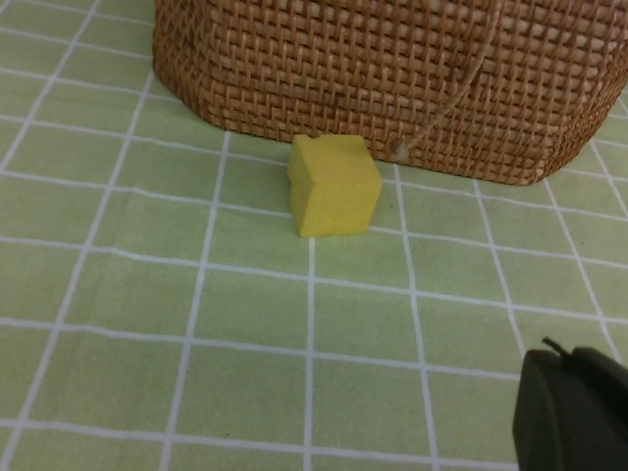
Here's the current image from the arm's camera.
Question: Let's figure out how wide the yellow cube is. Answer in millimetres.
Answer: I'd put it at 44 mm.

Question: depth from camera for the yellow cube
Answer in millimetres.
Answer: Looks like 267 mm.

